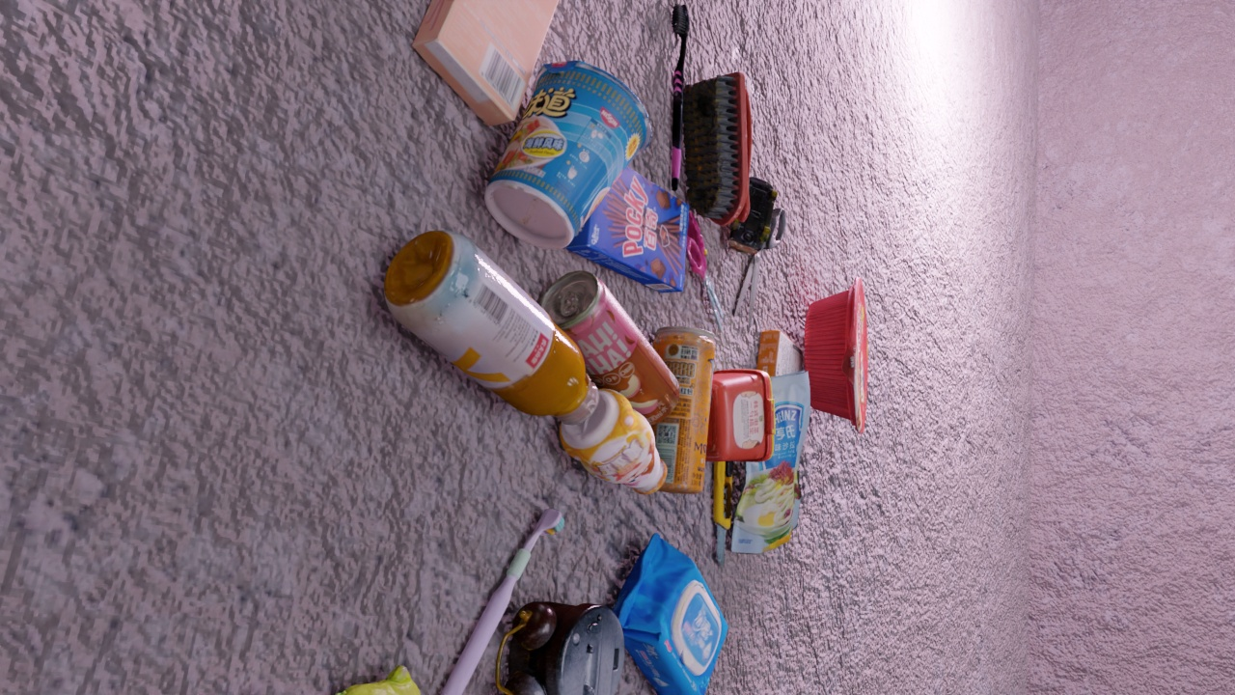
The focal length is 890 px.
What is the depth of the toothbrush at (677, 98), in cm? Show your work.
Opposite edges: (680, 4), (677, 189)
Real size across the line of sight ~ 18.0 cm
Size in pixels = sqrt((680 - 677)**2 + (189 - 4)**2) = 185 px
Distance = focal length * real size / size in pixels = 890 * 18.0 / 185 = 86.6 cm
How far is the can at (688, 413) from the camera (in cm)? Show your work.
Opposite edges: (685, 327), (675, 493)
Real size across the line of sight ~ 15.0 cm
Size in pixels = sqrt((685 - 675)**2 + (493 - 327)**2) = 166 px
Distance = focal length * real size / size in pixels = 890 * 15.0 / 166 = 80.4 cm
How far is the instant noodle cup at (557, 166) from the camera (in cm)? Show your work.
Opposite edges: (610, 73), (526, 241)
Real size across the line of sight ~ 13.7 cm
Size in pixels = sqrt((610 - 526)**2 + (241 - 73)**2) = 188 px
Distance = focal length * real size / size in pixels = 890 * 13.7 / 188 = 64.9 cm
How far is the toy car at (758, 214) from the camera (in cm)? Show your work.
Opposite edges: (767, 181), (744, 252)
Real size across the line of sight ~ 8.0 cm
Size in pixels = sqrt((767 - 744)**2 + (252 - 181)**2) = 75 px
Distance = focal length * real size / size in pixels = 890 * 8.0 / 75 = 94.9 cm
